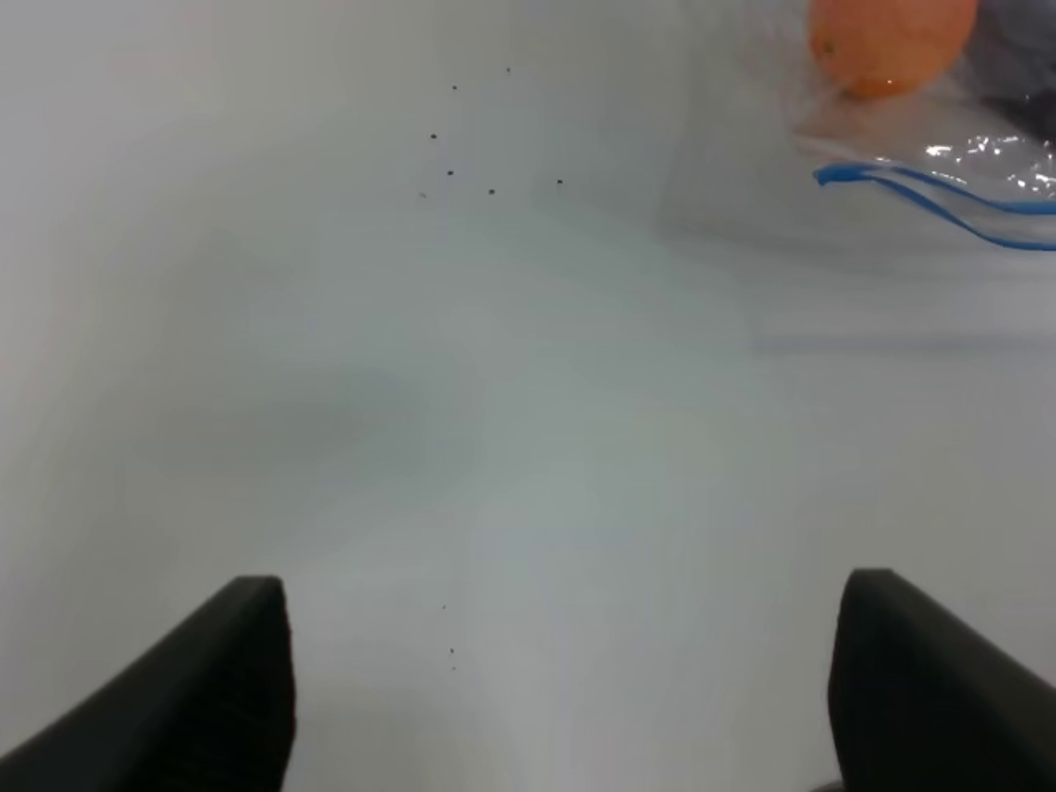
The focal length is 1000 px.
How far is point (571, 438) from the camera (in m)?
0.437
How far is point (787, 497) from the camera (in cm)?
43.2
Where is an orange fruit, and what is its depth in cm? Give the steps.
Location: (881, 48)
Edges: (810, 48), (962, 48)
Apparent size = 962 − 810 = 152 px
Actual size ≈ 7.4 cm
Depth = focal length × actual size ÷ apparent size = 1000 × 7.4 ÷ 152 = 48.7 cm
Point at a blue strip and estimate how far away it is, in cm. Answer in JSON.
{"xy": [842, 172], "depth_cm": 49.0}
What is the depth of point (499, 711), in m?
0.389
